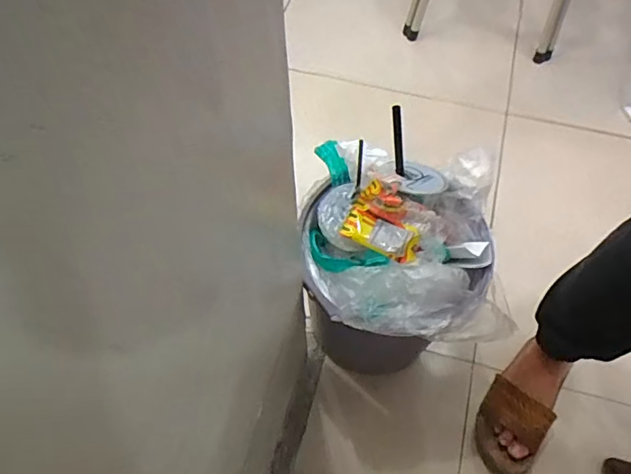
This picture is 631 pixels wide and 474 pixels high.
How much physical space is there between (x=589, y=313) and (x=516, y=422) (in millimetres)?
206

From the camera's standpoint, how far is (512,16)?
4.479ft

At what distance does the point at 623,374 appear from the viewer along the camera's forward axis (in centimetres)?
92.0

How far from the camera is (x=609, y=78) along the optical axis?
1206mm

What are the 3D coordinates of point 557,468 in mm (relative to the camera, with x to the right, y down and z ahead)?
(383, 365, 790)

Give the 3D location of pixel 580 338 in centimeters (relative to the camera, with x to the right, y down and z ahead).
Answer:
(37.2, 14.3, 70.2)

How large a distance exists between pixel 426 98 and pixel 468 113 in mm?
103

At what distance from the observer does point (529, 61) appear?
1246 mm

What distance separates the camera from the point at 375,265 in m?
0.654

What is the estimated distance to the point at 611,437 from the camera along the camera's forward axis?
0.807 meters

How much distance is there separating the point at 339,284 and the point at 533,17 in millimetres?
1071

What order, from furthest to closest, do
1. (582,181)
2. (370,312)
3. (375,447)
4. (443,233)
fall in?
(582,181) → (375,447) → (443,233) → (370,312)

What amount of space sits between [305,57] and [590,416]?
3.105ft

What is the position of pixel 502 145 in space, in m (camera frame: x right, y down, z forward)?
(0.433, -0.213, 1.162)

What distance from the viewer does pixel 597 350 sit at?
0.691 meters

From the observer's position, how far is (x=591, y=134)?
114.7 centimetres

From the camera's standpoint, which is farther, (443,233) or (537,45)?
(537,45)

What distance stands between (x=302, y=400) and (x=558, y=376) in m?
0.412

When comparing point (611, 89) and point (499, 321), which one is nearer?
point (499, 321)

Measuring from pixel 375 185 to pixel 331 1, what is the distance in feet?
2.929

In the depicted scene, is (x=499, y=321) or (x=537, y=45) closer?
(x=499, y=321)

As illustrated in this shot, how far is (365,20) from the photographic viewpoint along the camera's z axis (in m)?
1.296

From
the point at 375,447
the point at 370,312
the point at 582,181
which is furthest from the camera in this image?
the point at 582,181
